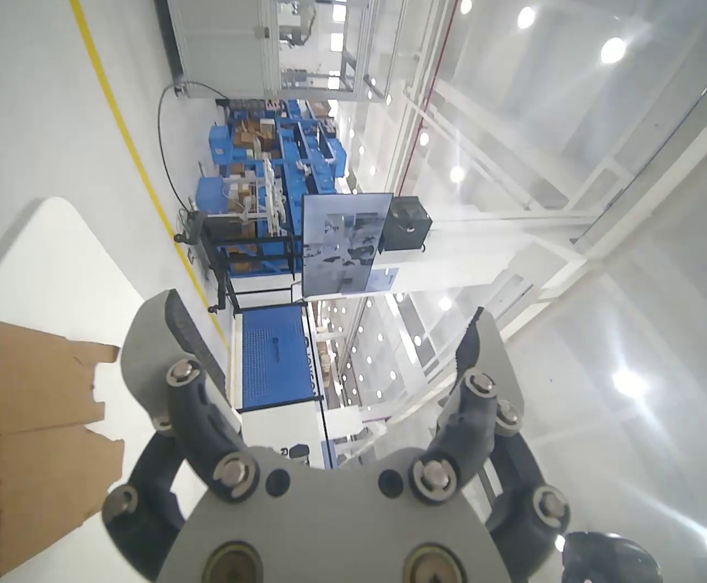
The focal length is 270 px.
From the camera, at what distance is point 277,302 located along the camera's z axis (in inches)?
162.80

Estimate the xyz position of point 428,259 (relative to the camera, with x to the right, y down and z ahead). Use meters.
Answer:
(1.091, -0.461, 3.950)

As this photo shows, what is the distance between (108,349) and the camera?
0.256 meters

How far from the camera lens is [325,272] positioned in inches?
115.79

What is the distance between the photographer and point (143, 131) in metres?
1.535

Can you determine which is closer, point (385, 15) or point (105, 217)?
point (105, 217)

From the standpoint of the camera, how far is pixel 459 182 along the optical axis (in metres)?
5.369

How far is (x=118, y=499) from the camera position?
2.30 inches

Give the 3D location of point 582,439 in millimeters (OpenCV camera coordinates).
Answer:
(3157, 2029, 3551)

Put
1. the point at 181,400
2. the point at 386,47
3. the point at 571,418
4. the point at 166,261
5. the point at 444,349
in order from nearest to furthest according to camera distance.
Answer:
1. the point at 181,400
2. the point at 166,261
3. the point at 386,47
4. the point at 571,418
5. the point at 444,349

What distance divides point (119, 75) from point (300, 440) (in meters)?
3.475

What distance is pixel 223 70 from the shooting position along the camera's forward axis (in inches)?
83.05

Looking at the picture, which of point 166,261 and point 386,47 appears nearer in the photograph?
point 166,261

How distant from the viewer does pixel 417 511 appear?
5.2cm

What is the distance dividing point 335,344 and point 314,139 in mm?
5168

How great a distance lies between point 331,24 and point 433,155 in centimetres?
384.5

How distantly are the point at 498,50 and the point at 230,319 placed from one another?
582.3cm

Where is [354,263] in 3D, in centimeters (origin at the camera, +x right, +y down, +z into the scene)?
(0.4, -30.7, 290.7)

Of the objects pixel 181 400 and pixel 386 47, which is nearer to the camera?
pixel 181 400

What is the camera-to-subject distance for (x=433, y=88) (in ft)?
17.476

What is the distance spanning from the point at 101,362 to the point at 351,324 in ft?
24.488

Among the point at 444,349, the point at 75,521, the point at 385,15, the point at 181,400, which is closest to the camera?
the point at 181,400

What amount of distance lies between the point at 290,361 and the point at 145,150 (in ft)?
9.311
